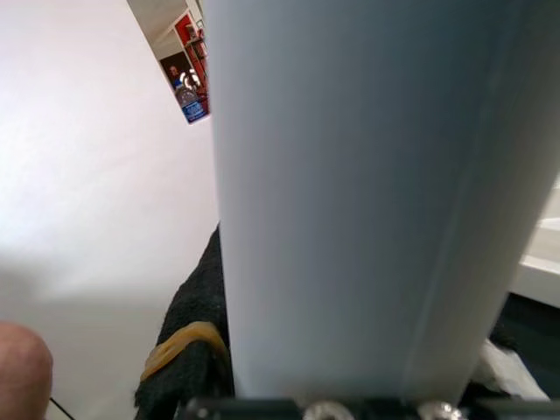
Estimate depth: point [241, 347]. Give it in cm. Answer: The depth is 6.8 cm.
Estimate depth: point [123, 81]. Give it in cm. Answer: The depth is 79.6 cm.
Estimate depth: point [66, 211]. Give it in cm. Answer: The depth is 79.2 cm.
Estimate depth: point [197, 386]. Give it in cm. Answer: The depth is 6.4 cm.
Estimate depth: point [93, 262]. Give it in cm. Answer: The depth is 84.9 cm.
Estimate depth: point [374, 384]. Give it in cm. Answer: The depth is 6.5 cm.
